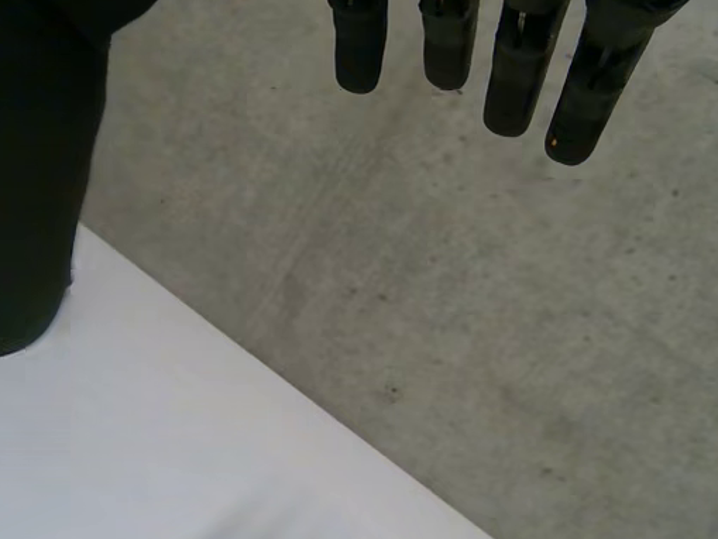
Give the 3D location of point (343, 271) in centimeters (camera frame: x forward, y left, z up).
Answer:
(71.7, 2.0, -0.3)

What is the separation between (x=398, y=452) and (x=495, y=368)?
0.537 feet

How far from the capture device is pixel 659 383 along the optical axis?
2.034 ft

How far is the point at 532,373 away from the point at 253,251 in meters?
0.388

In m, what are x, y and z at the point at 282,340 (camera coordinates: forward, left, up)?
(0.742, 0.103, -0.096)

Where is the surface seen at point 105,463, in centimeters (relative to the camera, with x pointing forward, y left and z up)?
(40.5, 19.2, -14.6)

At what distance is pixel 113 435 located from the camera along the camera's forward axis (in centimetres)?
43.8

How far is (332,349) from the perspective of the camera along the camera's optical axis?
0.723m

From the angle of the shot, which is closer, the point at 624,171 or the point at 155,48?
the point at 624,171

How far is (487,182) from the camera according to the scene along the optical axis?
66.6 centimetres

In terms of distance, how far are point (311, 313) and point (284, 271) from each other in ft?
0.220

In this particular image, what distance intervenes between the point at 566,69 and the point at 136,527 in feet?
2.029

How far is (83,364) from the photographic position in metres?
0.500

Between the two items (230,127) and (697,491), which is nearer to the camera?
(697,491)

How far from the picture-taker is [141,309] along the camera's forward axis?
0.678 m

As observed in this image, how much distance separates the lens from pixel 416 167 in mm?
689

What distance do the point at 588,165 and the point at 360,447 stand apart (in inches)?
16.79

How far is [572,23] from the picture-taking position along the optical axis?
63.5cm

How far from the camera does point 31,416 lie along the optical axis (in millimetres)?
404

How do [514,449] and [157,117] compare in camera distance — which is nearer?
[514,449]

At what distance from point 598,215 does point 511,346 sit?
0.584ft
